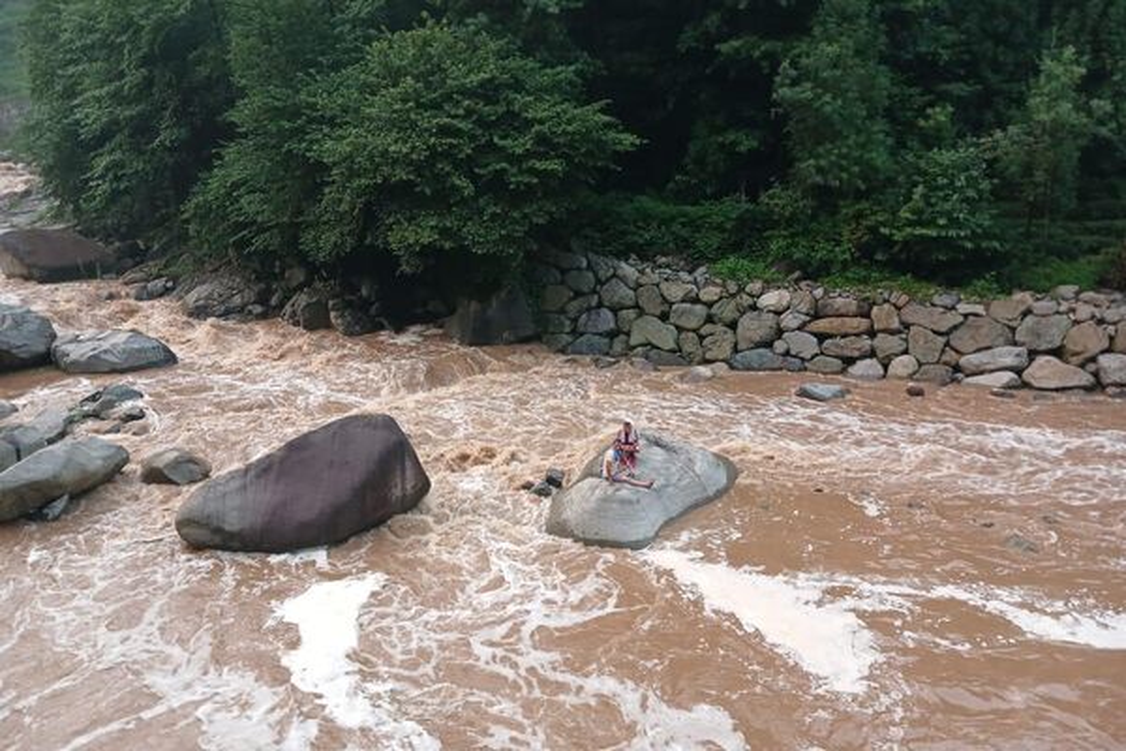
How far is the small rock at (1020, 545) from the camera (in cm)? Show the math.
Opposite edges: (1006, 539), (1039, 548)
Real size ≈ 32.8 cm
Size in the image = √((1039 - 1006)² + (548 - 539)²) = 34 px
Focal length ≈ 900 px
Distance = focal length · real size / size in the image = 900 · 32.8 / 34 = 868.2 cm
